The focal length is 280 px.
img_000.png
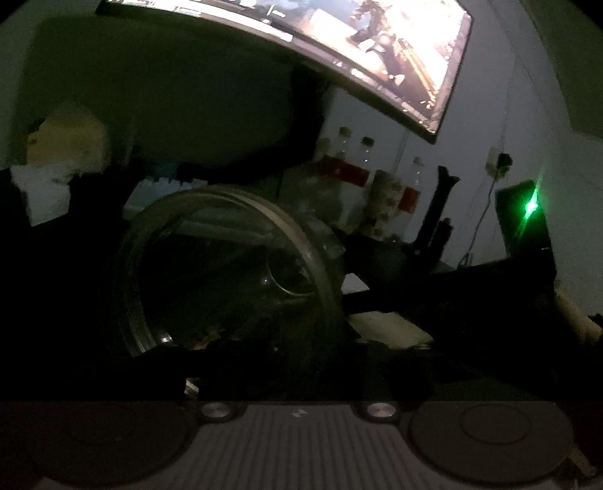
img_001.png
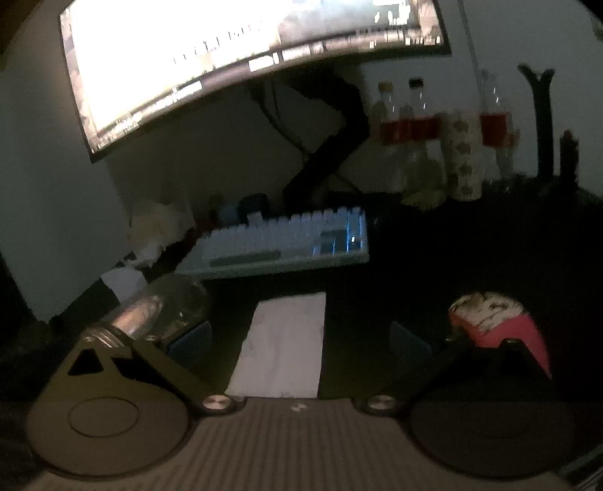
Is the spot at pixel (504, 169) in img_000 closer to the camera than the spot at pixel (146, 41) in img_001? no
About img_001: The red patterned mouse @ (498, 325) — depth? around 15.5 cm
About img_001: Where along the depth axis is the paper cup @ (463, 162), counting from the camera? around 39.3 cm
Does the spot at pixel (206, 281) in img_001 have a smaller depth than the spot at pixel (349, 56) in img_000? no
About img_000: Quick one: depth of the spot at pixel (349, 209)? around 74.3 cm
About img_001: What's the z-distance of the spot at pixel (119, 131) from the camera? around 36.0 cm
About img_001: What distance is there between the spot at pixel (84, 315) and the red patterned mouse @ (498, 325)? around 59.8 cm
